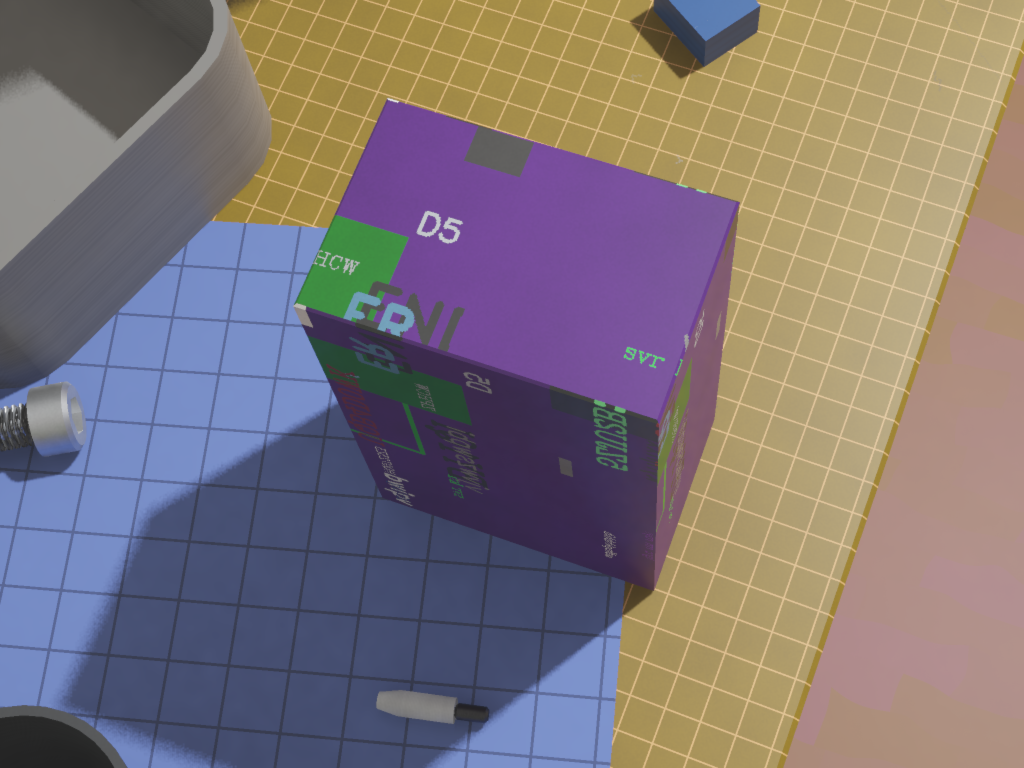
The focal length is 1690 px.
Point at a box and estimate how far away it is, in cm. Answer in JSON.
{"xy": [524, 336], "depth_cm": 42.7}
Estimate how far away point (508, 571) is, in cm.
57.5
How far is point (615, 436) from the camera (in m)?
0.437
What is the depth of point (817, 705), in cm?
125.2
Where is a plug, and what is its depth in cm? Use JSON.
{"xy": [430, 707], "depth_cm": 55.2}
